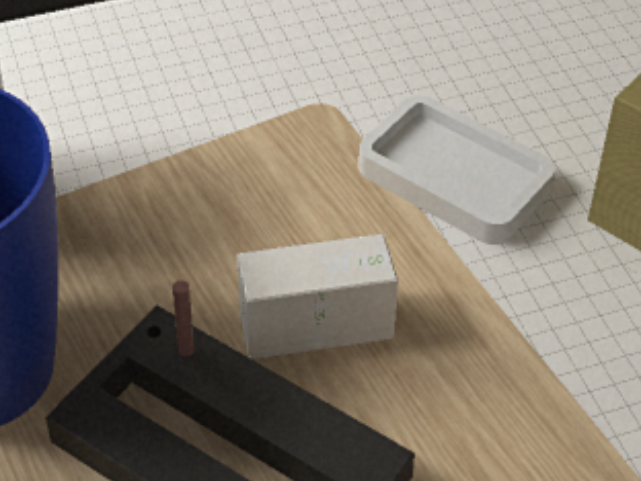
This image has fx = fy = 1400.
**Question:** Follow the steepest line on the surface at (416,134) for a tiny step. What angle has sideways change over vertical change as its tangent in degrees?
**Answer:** 89

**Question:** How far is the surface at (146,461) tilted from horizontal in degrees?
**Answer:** 0

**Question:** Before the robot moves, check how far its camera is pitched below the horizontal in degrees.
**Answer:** 48

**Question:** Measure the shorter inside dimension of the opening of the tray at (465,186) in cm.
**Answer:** 4

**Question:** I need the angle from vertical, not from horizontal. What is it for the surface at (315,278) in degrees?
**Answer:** 89

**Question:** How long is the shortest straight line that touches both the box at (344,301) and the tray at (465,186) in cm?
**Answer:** 5

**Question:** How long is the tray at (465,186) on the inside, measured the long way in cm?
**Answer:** 7

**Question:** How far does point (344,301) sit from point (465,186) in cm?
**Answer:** 11

